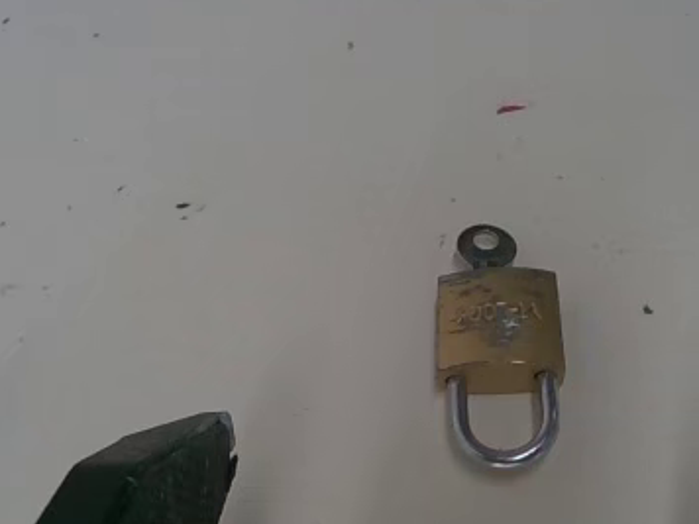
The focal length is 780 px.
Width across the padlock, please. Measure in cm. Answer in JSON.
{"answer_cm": 2.3}
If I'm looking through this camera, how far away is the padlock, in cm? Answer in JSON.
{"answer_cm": 14.2}
